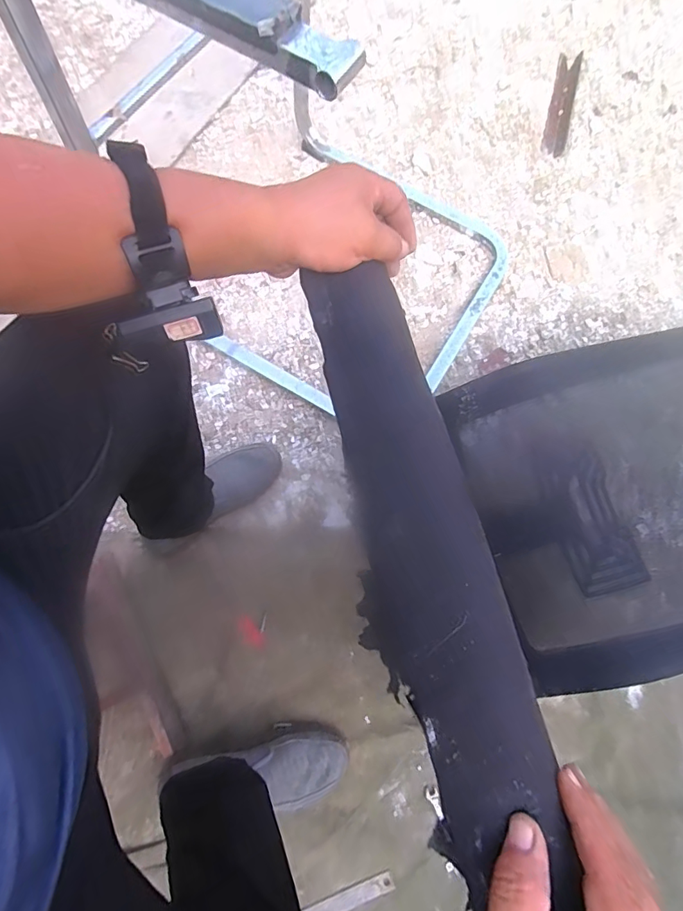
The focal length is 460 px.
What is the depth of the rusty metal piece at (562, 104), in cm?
111.0
